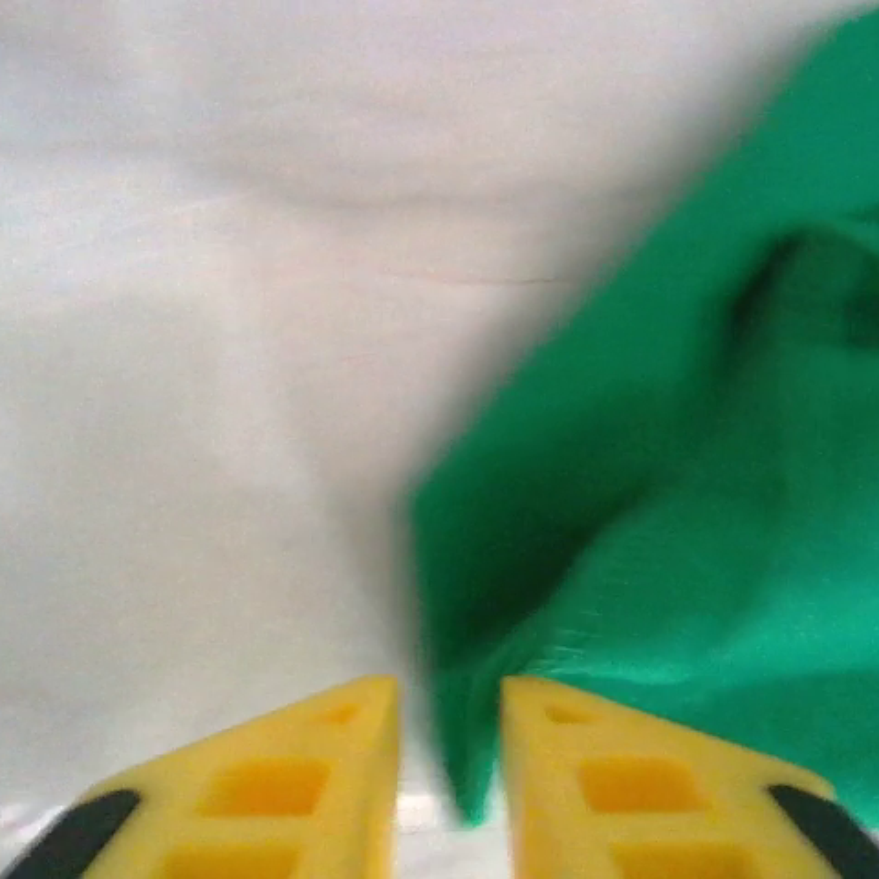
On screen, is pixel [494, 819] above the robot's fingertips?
No.
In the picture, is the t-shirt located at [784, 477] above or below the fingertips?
Above.
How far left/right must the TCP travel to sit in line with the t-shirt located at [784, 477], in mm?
Right by 59 millimetres.
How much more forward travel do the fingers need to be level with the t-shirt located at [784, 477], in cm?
4.2 centimetres.
